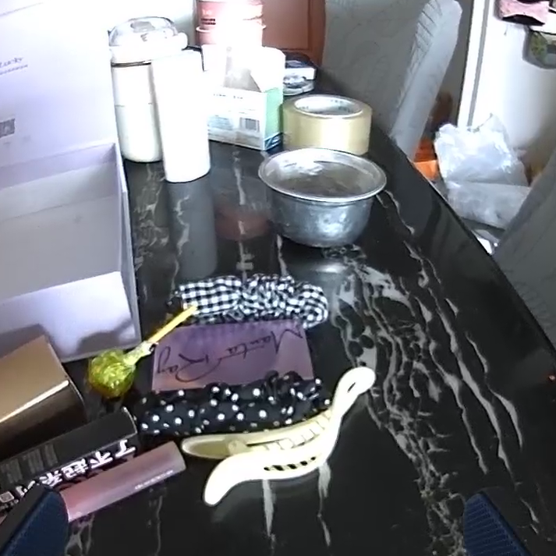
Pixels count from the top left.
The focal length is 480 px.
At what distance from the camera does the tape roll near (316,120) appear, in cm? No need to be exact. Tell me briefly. The tape roll near (316,120) lies at roughly 47 centimetres from the camera.
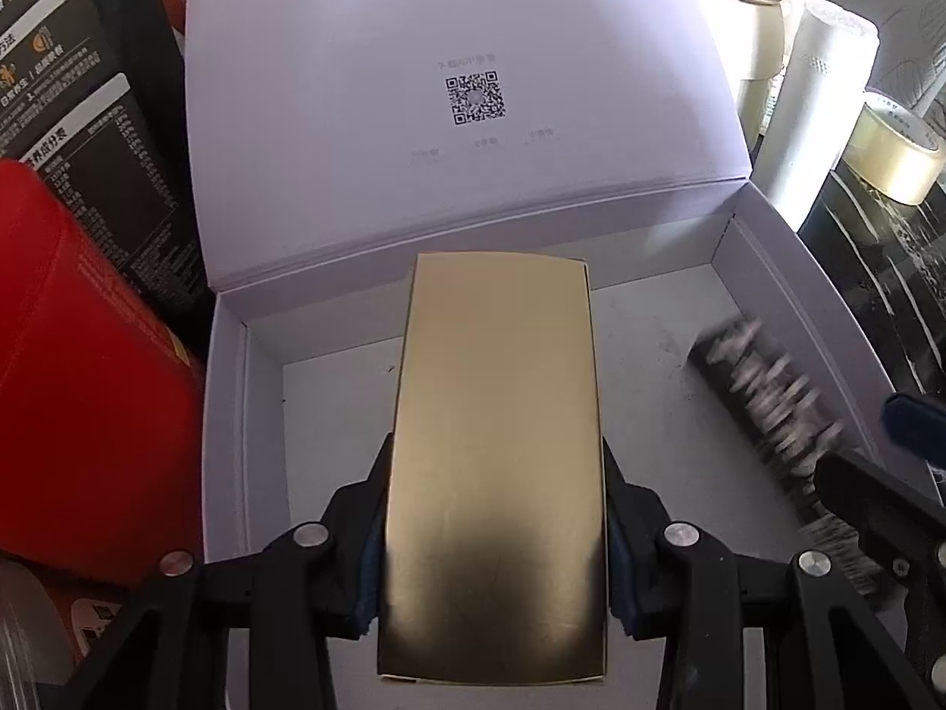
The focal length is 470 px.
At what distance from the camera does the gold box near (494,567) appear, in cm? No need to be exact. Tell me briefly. The gold box near (494,567) lies at roughly 8 centimetres from the camera.
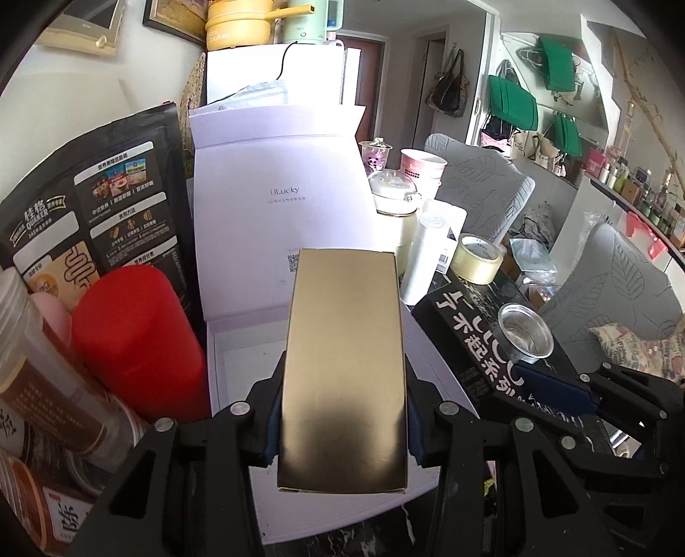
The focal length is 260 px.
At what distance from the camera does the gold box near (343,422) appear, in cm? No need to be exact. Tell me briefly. The gold box near (343,422) lies at roughly 8 centimetres from the camera.
